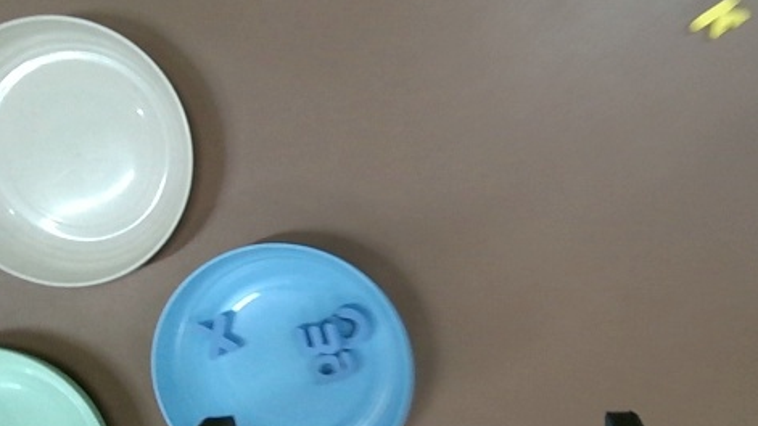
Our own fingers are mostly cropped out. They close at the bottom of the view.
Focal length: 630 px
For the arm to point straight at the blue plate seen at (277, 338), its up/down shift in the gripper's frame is 9.0 cm down.
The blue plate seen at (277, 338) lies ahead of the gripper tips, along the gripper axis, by 31.7 cm.
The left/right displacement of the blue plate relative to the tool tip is 13.3 cm left.
